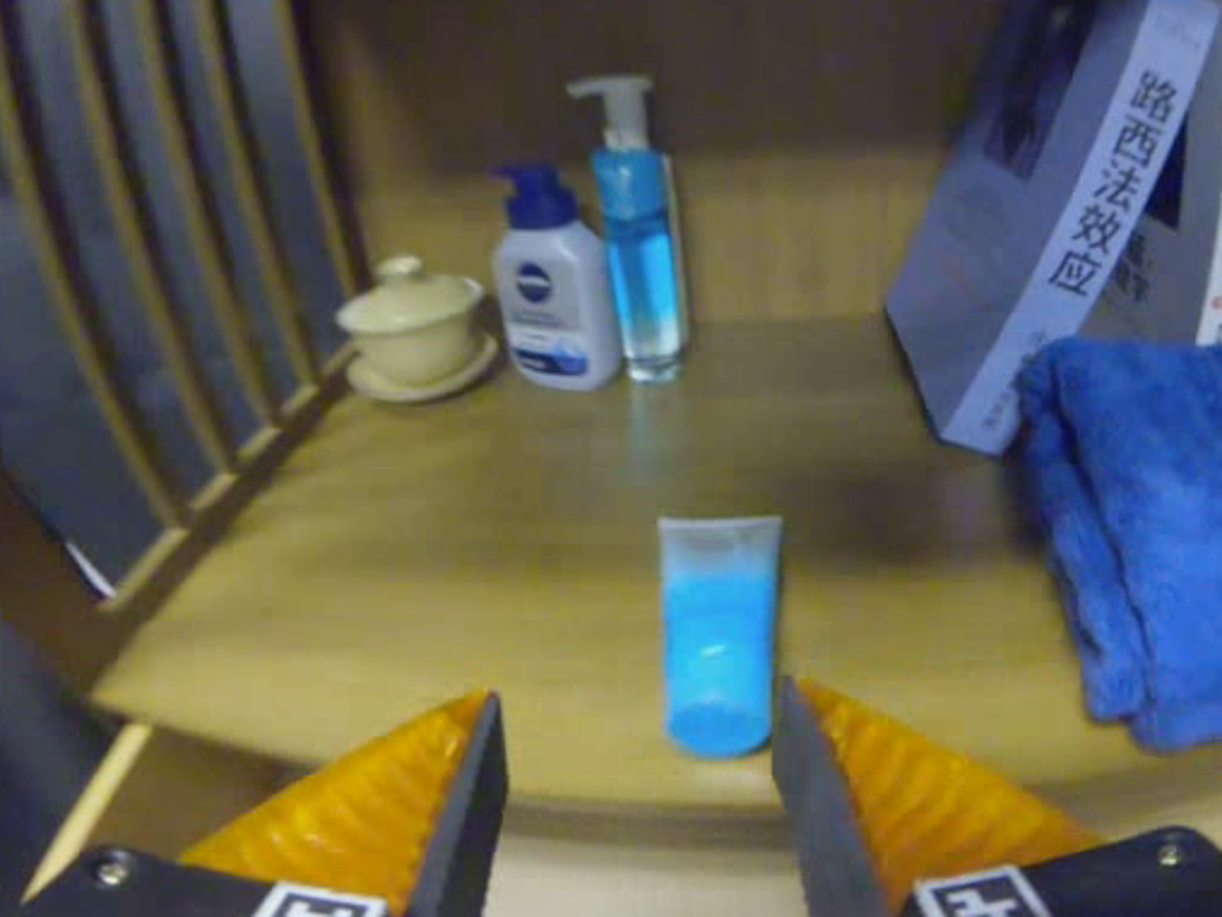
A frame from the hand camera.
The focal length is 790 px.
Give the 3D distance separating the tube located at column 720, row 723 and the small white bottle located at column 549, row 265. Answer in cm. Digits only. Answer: 28.0
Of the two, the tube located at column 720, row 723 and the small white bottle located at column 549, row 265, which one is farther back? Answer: small white bottle
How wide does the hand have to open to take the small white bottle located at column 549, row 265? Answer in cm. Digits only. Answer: 6.4
